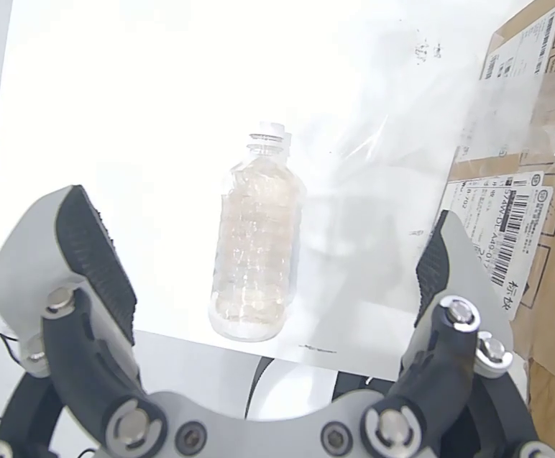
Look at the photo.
1. the depth at point (176, 10), in centimeters? Reply in plain English.
That's 30.0 cm.
2. the depth at point (36, 57), in centimeters? Reply in plain English.
That's 31.2 cm.
3. the depth at point (335, 285), in centimeters? Reply in plain English.
That's 33.9 cm.
4. the depth at point (528, 238), in centimeters? Reply in plain English.
That's 19.6 cm.
5. the depth at point (200, 333), in centimeters? Reply in plain English.
That's 35.2 cm.
6. the depth at point (259, 12), in centimeters? Reply in plain English.
That's 29.8 cm.
